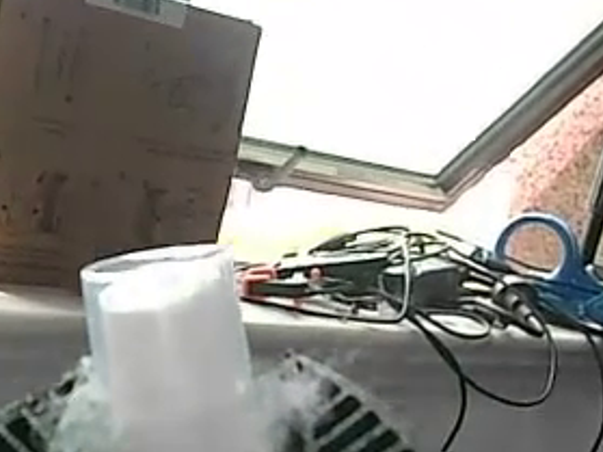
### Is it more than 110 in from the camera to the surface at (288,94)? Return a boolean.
False

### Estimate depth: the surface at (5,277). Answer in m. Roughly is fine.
Roughly 0.60 m from the viewpoint.

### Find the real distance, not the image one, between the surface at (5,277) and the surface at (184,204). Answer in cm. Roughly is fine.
14 cm or so.

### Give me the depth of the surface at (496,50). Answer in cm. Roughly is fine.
That's 174 cm.

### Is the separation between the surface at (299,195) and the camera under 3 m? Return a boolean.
True

